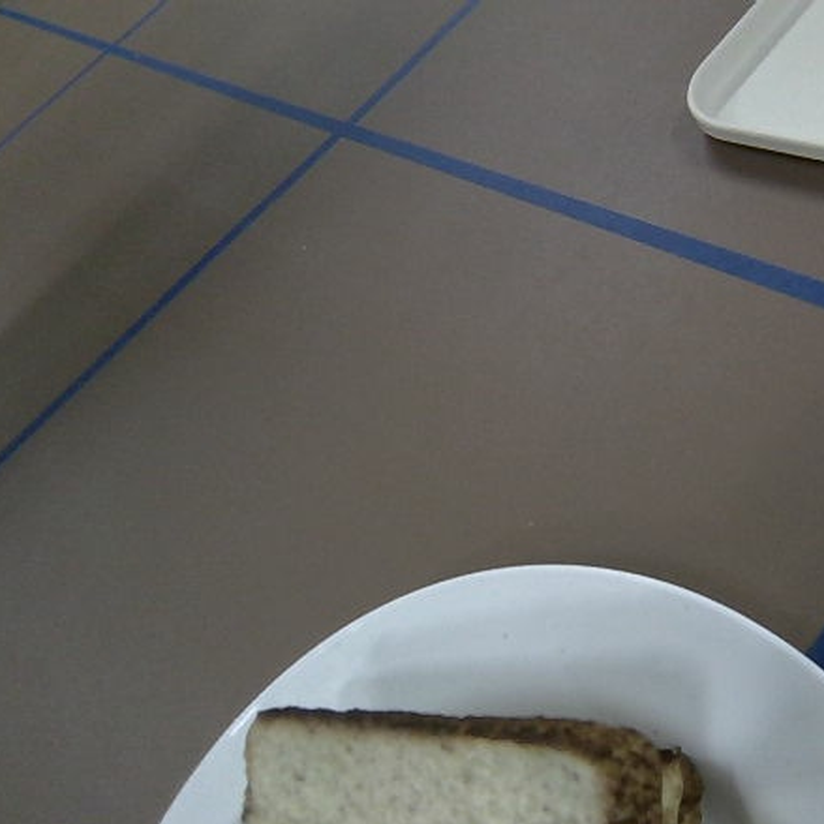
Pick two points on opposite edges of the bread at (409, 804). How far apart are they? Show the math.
Actual size ~ 10.6 cm
Endpoints: (246, 804), (699, 804)
Apparent size = 699 - 246 = 453 px
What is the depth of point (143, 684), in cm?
33.4
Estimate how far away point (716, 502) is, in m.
0.278
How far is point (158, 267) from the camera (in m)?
0.512
